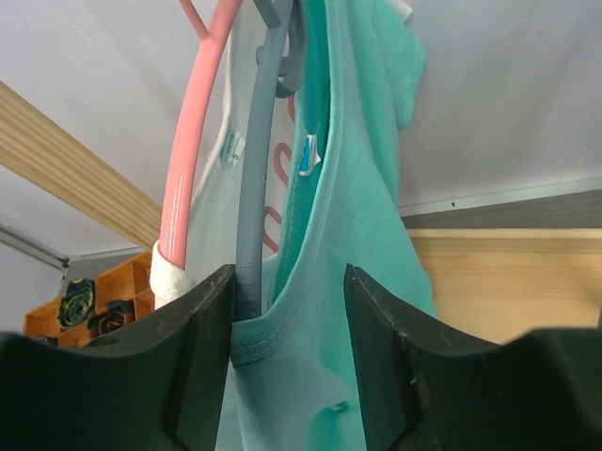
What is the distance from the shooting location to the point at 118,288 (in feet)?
2.429

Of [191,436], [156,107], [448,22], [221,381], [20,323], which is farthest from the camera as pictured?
[20,323]

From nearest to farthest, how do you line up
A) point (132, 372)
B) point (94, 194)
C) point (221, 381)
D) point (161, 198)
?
point (132, 372) < point (221, 381) < point (94, 194) < point (161, 198)

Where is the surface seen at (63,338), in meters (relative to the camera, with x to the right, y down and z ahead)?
(-0.437, 0.205, 0.687)

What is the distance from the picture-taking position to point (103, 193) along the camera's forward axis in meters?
0.325

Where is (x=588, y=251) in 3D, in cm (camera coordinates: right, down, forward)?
(41.0, 3.0, 51.2)

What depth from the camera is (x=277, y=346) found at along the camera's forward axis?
0.150 meters

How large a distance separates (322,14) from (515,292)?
487mm

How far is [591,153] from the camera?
1.766 ft

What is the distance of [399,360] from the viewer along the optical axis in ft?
0.231

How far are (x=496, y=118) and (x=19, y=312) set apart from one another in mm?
962

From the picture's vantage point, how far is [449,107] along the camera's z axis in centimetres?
47.3

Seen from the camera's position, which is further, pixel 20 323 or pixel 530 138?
pixel 20 323

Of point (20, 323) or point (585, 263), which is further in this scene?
point (20, 323)

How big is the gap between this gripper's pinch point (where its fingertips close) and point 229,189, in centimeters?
4.9

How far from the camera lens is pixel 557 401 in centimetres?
3.3

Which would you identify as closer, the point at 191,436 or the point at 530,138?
the point at 191,436

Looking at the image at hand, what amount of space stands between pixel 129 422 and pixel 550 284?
59.8cm

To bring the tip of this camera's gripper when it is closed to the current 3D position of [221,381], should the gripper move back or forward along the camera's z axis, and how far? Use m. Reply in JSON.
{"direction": "back", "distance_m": 0.034}

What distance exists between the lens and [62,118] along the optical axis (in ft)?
1.660

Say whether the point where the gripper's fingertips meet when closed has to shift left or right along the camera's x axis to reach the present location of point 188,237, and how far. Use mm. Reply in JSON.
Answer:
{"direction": "left", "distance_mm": 40}

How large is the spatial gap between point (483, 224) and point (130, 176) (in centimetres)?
58.9

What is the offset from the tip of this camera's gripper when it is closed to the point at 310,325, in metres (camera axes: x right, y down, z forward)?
(0.009, 0.029, 0.029)

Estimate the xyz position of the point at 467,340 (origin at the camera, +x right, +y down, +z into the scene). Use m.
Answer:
(0.034, 0.022, 0.072)

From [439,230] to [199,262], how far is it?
483 mm

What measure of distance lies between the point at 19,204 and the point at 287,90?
72.6 centimetres

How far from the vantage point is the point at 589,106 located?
1.526 feet
